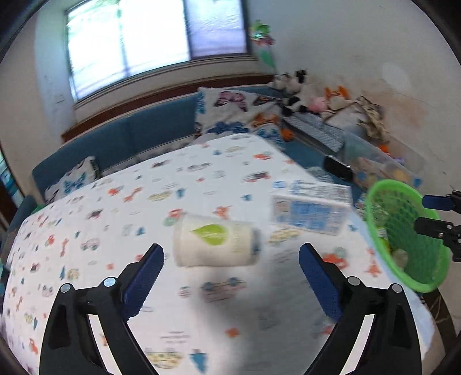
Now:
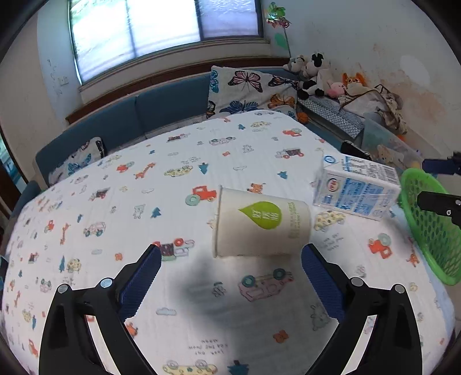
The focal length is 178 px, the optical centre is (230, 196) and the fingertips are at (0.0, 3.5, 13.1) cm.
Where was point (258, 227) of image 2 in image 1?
[207, 244]
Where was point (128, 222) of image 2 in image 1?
[119, 239]
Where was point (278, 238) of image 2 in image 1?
[224, 254]
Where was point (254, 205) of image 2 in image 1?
[204, 227]
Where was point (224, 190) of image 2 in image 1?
[186, 214]
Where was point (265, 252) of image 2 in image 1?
[217, 264]
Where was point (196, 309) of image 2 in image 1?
[167, 307]
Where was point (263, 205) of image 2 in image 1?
[212, 227]
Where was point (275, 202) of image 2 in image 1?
[223, 225]
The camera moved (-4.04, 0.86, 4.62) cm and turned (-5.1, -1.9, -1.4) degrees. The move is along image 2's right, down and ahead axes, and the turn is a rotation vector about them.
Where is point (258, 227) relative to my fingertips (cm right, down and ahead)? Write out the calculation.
Same point in image 1: (207, 244)
Lens distortion: small
With the camera's turn undone = (207, 244) rotated by (5.1, 1.9, 1.4) degrees = (212, 227)
Shift in x = 212 - 258 = -46 px
Pixels from centre = 212 - 230 = -18 px
Depth = (focal length · move right - pixels from centre · move ahead) / shift = (178 · (-4.04) - (-18) · 4.62) / (-46) = (-719.12 - (-83.16)) / (-46) = -635.96 / (-46) = 13.8 cm
Right of the camera = (x - centre x) · depth / focal length = (258 - 230) · 13.8 / 178 = 2.2 cm
Down from the camera = (y - centre y) · depth / focal length = (227 - 196) · 13.8 / 178 = 2.4 cm
From the fingertips = (right, down, depth) - fingertips = (2.2, 2.4, 13.8) - (0.0, 3.5, 13.1) = (2.2, -1.1, 0.7) cm
Between the fingers? maybe
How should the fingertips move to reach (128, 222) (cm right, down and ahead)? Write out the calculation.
Same point in image 1: (119, 239)
Lens distortion: too large to triangulate
Depth by eye ≈ 22.5 cm
Right of the camera ≈ -14.6 cm
Down from the camera ≈ 3.8 cm
From the fingertips = (right, down, depth) - fingertips = (-14.6, 3.8, 22.5) - (0.0, 3.5, 13.1) = (-14.6, 0.3, 9.4) cm
Between the fingers? no
